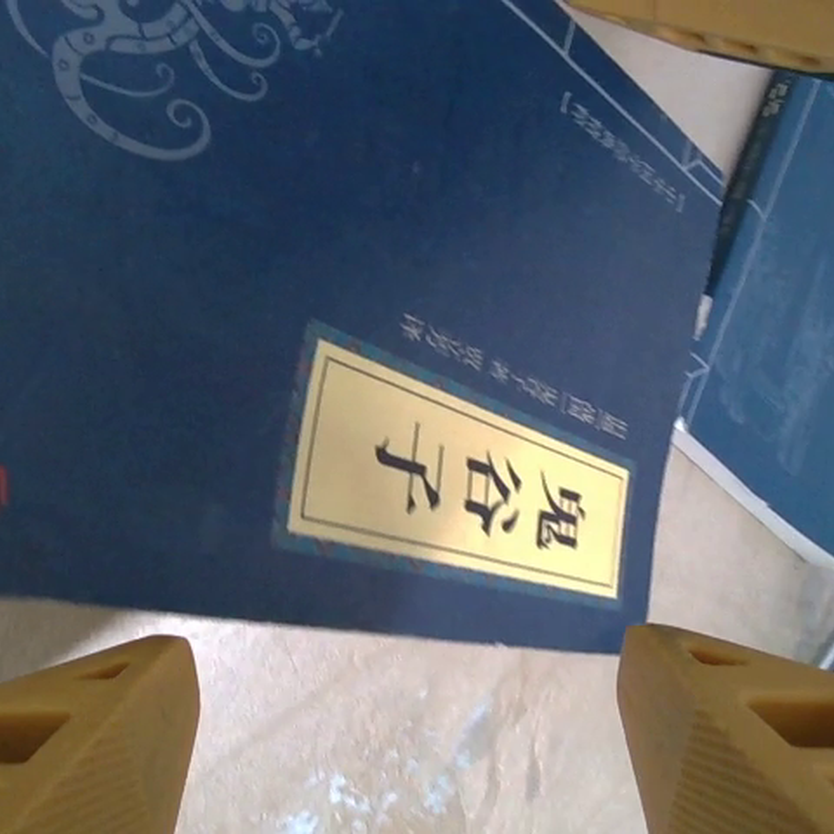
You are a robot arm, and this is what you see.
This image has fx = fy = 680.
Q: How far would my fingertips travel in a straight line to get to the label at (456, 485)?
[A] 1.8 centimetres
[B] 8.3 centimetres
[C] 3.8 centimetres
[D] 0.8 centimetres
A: C
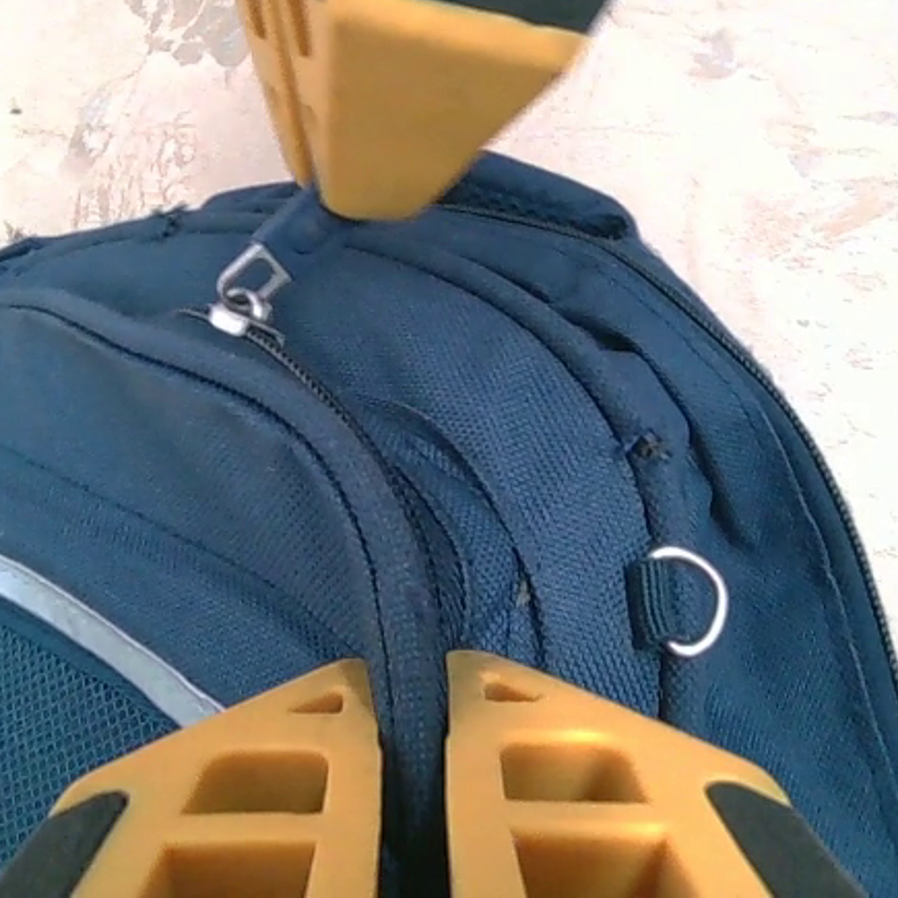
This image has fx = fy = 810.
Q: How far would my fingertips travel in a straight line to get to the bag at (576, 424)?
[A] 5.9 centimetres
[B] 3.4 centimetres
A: A
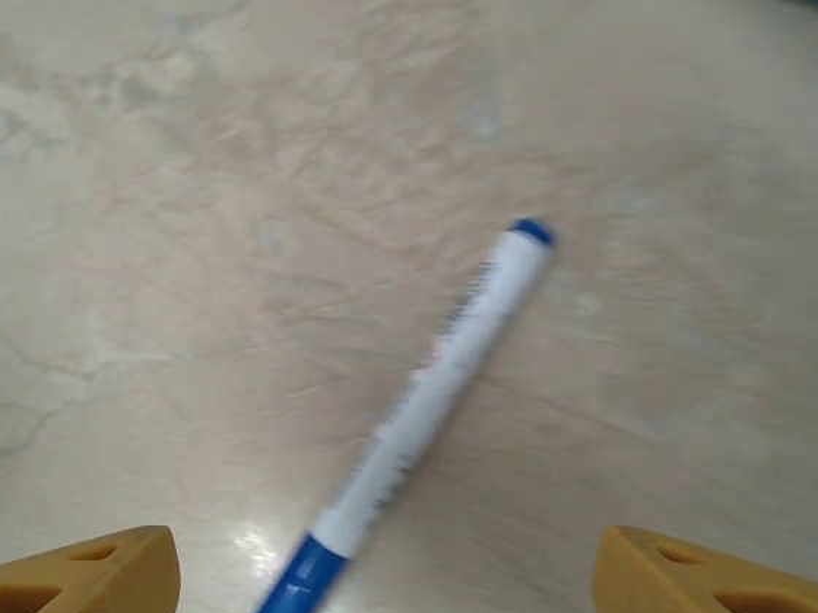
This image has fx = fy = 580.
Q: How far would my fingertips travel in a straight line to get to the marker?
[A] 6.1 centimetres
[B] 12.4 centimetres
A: A
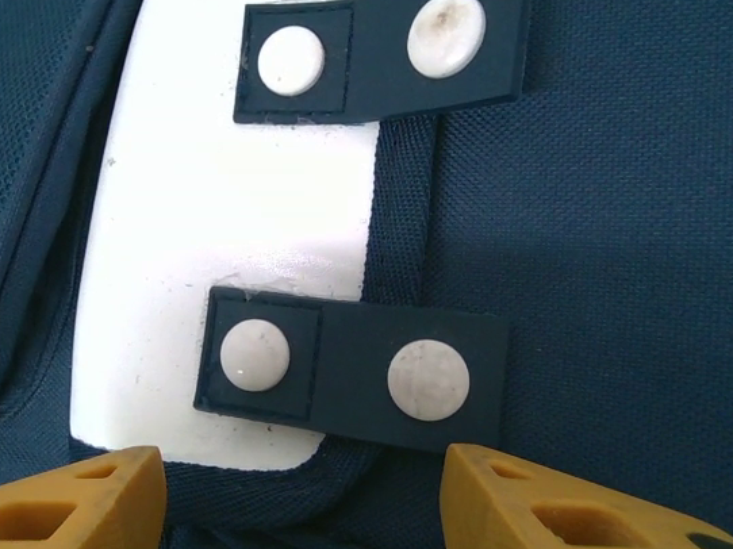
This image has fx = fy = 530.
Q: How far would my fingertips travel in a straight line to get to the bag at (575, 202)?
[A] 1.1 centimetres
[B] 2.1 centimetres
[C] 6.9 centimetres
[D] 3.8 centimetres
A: C
